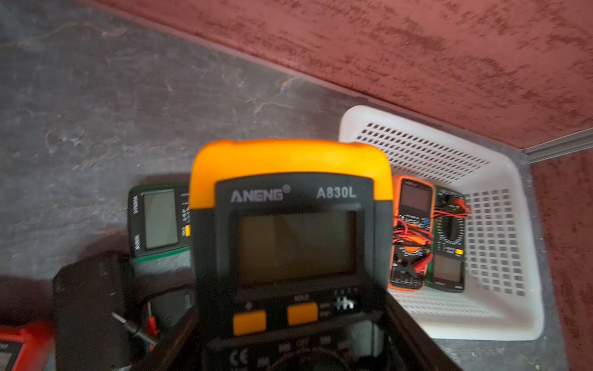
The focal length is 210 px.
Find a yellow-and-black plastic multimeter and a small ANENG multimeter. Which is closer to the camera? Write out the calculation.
Yellow-and-black plastic multimeter: at (291, 205), depth ≈ 6.7 cm
Small ANENG multimeter: at (445, 276), depth ≈ 35.9 cm
Comparison: 6.7 < 35.9
Closer to the camera: yellow-and-black plastic multimeter
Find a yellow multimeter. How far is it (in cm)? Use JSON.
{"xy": [412, 189], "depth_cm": 35.4}
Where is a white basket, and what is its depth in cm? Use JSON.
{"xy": [497, 311], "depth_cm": 32.8}
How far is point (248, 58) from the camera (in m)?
0.381
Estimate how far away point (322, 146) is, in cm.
7.2
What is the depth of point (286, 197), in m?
0.067
